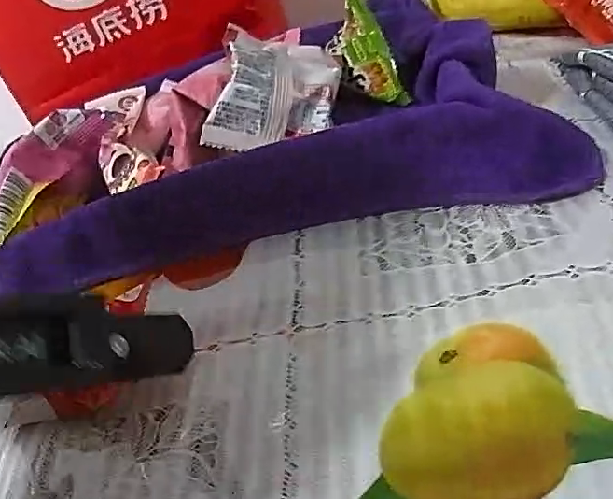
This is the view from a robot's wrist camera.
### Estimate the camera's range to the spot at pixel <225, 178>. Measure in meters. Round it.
It's about 0.23 m away.

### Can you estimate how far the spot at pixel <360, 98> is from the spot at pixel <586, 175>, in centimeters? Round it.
Roughly 14 cm in a straight line.

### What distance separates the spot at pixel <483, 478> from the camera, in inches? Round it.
About 5 in.

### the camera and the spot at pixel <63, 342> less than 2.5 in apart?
nope

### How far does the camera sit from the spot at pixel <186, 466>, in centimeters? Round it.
Approximately 16 cm.

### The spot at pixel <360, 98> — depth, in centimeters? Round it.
Roughly 32 cm.

